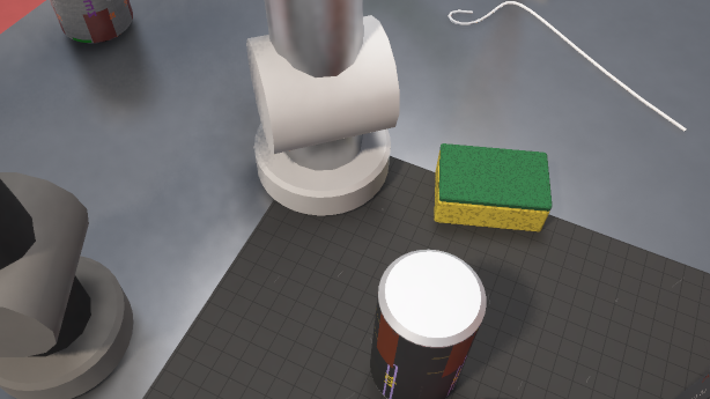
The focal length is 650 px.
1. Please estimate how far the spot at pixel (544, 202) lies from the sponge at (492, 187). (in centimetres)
approx. 4.4 centimetres
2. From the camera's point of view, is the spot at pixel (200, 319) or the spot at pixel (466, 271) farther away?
the spot at pixel (200, 319)
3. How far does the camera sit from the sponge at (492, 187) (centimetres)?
approx. 54.7 centimetres
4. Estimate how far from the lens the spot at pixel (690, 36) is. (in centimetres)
approx. 72.4 centimetres
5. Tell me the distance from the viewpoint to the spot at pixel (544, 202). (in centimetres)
approx. 53.9 centimetres
